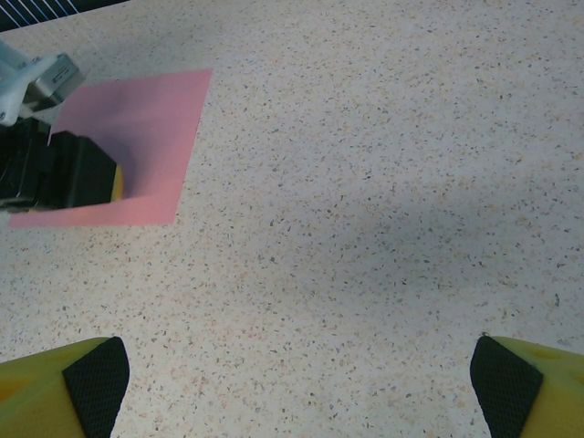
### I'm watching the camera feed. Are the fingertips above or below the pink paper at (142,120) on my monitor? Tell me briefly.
In the camera image, the fingertips are below the pink paper at (142,120).

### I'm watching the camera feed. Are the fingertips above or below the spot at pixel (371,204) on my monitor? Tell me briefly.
The fingertips appear below the spot at pixel (371,204) in the image.

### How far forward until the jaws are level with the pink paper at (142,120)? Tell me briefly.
Estimated 330mm.

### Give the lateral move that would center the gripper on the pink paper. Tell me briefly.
Should be 168mm to the left.

